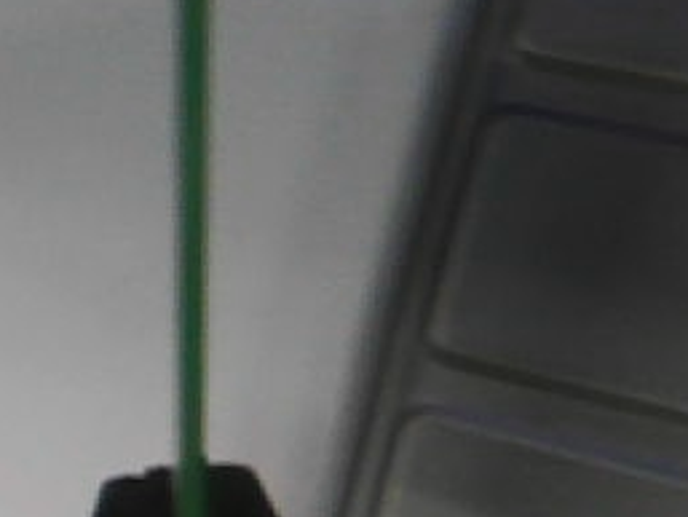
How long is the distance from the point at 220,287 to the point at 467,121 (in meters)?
0.04

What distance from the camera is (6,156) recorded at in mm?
205

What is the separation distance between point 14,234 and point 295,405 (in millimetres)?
52

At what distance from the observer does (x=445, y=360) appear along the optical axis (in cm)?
18.9

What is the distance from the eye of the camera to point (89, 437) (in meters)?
0.20

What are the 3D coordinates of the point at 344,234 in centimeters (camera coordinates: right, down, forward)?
(0.0, -0.4, 19.5)

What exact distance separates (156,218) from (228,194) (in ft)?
0.04

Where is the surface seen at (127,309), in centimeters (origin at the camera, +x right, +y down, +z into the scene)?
(-3.3, 0.8, 19.9)

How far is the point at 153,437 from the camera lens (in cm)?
19.7

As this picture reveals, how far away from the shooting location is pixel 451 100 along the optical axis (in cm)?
19.0

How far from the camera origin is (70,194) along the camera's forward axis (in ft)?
0.66

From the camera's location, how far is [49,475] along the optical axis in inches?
7.83

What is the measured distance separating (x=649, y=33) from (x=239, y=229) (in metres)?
0.06

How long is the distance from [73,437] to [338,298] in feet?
0.15

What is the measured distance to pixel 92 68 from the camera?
0.668 feet

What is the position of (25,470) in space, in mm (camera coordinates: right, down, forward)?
(-49, 33, 200)

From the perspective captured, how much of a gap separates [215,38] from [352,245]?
0.04m

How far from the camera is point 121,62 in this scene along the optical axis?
203mm
